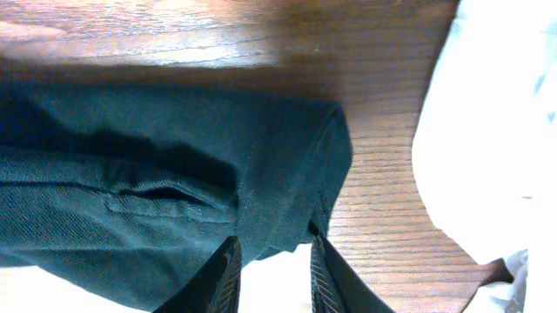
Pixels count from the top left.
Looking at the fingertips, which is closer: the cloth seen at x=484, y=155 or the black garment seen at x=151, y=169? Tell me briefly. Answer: The black garment, it's closer.
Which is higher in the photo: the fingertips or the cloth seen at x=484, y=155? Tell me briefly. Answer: In the photo, the cloth seen at x=484, y=155 appears higher than the fingertips.
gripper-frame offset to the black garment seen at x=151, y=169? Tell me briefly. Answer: Move 4.8 cm left, 2.1 cm up and 2.4 cm forward.
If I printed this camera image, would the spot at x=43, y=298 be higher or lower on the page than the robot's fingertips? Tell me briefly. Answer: In the camera image, the spot at x=43, y=298 appears lower than the robot's fingertips.
